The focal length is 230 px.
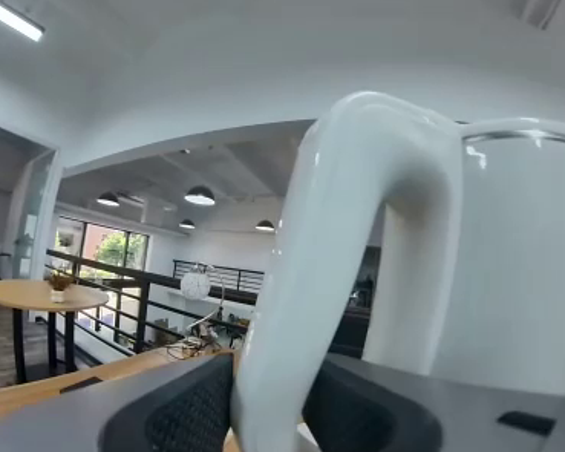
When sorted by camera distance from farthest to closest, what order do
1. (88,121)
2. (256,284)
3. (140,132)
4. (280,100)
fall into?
(256,284), (88,121), (140,132), (280,100)

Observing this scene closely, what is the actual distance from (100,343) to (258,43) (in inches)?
130.06

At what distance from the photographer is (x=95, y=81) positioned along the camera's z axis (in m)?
2.521

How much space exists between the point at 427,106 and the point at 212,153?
4459 millimetres

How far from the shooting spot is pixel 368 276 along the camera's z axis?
718.5 cm

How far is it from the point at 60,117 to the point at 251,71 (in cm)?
275.7

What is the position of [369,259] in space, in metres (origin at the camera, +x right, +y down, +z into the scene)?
(2.818, 1.056, 7.216)

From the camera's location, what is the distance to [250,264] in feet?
25.056

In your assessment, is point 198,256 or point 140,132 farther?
point 198,256

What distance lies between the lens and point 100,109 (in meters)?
2.419

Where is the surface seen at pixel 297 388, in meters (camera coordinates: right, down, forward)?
(0.008, 0.073, 0.090)

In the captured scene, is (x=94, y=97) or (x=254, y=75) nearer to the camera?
(x=254, y=75)

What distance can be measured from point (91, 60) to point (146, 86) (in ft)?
4.278

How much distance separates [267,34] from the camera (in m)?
1.797

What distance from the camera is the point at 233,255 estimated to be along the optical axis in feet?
25.667

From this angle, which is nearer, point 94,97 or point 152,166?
point 94,97

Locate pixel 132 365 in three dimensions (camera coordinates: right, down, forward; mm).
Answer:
(-524, 490, 629)

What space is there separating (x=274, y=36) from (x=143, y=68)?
1.751 m

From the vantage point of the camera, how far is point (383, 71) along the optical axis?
141.8cm

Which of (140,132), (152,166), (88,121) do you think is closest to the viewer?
(140,132)

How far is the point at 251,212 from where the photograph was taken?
7.724 metres

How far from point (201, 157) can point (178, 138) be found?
343.4 centimetres

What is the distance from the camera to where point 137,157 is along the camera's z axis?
2.147 m
